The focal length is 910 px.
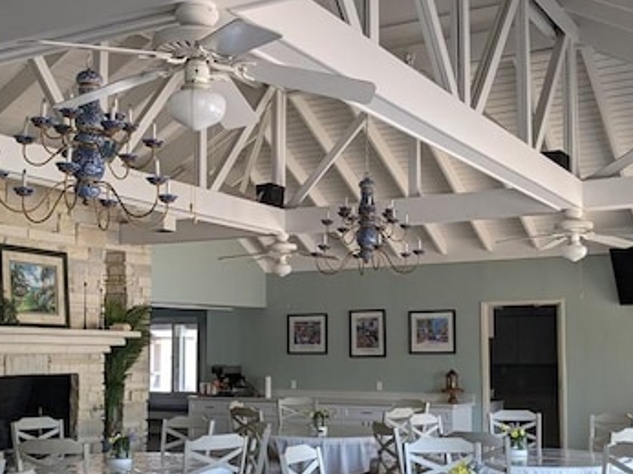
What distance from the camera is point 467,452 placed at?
5467 mm

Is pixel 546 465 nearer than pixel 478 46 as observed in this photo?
Yes

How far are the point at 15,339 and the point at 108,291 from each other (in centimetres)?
205

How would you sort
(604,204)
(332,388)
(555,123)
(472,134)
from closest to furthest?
1. (472,134)
2. (604,204)
3. (555,123)
4. (332,388)

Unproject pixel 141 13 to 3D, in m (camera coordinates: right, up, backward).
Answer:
(-0.60, 0.76, -3.14)

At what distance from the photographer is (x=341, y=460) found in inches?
308

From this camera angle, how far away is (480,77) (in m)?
5.74

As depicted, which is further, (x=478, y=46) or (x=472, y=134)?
(x=478, y=46)

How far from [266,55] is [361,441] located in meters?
5.01

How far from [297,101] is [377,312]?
11.3 feet

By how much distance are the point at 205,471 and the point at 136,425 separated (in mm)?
4593

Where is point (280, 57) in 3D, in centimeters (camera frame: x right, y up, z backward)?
(-14, 72, -372)

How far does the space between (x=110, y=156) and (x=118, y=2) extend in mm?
1512

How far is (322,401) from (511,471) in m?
6.48

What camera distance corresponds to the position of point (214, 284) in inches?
472

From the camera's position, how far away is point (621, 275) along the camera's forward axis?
10.7m

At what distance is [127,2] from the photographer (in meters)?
3.12

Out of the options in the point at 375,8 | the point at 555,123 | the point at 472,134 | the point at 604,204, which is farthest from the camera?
the point at 555,123

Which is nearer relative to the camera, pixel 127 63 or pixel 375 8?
pixel 375 8

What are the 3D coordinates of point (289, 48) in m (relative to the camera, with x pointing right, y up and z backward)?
(-0.10, 0.74, -3.61)

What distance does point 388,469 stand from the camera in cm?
684

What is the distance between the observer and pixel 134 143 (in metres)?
6.97

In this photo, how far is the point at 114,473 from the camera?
5.71m
